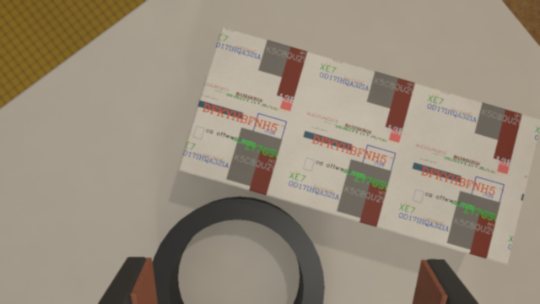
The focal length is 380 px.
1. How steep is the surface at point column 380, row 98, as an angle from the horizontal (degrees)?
0
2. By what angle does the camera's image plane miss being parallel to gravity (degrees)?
86
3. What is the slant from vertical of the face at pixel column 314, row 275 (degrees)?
90
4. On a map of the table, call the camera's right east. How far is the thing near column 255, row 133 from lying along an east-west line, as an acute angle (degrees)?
16
